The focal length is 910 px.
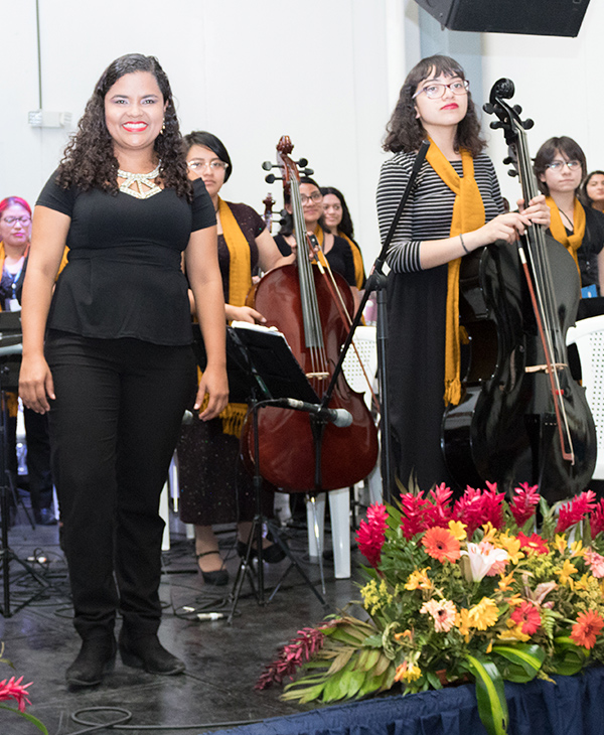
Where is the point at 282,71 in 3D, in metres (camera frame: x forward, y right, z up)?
(6.44, -0.14, 2.09)

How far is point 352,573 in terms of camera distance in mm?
2947

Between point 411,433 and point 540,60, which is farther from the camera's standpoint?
point 540,60

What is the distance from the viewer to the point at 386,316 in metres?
2.00

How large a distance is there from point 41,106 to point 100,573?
4.68 meters

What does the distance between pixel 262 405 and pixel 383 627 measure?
0.99m

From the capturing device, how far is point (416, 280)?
235 cm

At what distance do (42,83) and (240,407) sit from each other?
3.88 m

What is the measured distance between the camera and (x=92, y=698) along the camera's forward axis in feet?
6.00

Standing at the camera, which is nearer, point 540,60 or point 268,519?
point 268,519

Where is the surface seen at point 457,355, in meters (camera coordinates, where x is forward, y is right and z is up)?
(2.30, 0.39, 0.03)

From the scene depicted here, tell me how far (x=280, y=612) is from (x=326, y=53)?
16.3ft

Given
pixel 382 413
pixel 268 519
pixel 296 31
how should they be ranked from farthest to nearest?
pixel 296 31 → pixel 268 519 → pixel 382 413

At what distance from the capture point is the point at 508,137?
2391 millimetres

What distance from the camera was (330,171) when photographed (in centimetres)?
653

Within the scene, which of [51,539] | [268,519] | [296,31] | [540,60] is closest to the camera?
[268,519]

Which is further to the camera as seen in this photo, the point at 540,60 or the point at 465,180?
the point at 540,60

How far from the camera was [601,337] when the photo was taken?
8.70ft

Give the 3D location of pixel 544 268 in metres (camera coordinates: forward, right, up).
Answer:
(2.29, 0.61, 0.25)

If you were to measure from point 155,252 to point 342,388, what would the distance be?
839mm

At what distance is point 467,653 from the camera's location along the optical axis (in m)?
1.43

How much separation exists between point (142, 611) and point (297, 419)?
724mm

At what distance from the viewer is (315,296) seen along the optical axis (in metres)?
2.63
